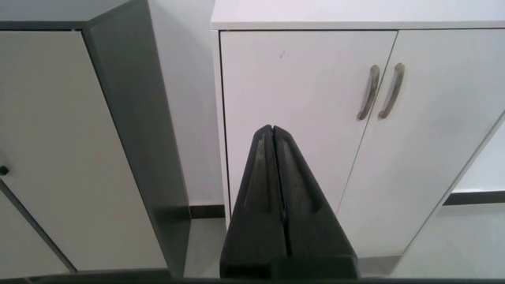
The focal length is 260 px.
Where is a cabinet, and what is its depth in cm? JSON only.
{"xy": [308, 95], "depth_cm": 37.5}
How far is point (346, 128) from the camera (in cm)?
41.9
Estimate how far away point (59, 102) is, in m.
0.37
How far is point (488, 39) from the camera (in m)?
0.34
